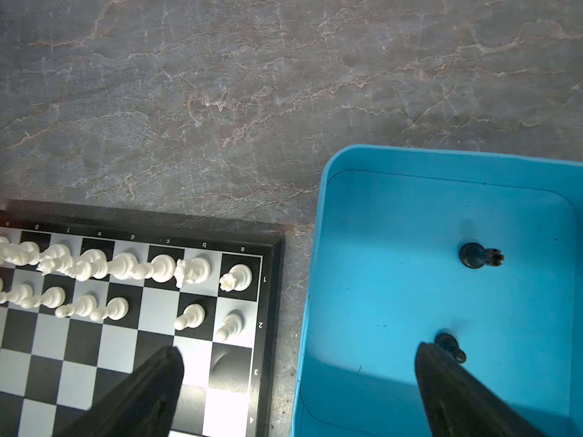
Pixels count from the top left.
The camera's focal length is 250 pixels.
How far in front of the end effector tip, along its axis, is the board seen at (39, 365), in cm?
6.9
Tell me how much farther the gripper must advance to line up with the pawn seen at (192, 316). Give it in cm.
6.9
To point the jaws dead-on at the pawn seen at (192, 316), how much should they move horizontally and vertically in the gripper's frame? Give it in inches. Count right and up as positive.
-2.9, -2.1
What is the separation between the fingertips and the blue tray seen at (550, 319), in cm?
19.5
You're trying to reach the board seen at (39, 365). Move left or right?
left
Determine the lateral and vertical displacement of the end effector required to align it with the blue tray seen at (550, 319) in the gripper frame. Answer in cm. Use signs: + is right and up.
17.9, -5.0
